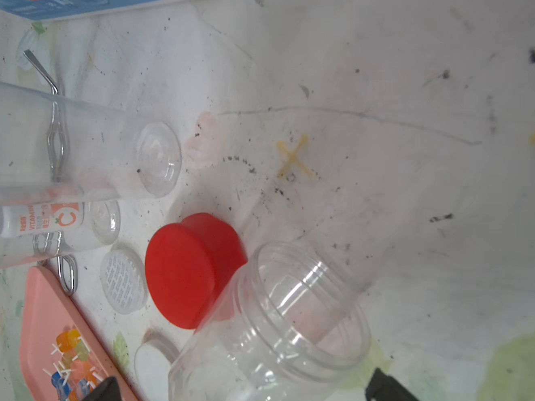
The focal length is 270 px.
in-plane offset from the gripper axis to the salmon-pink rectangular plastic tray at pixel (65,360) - left: 9.1 in / down: 7.8 in
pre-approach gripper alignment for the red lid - left: 1.3 in / up: 0.2 in
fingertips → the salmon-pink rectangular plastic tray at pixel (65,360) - 13.8 in
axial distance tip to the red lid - 2.9 in
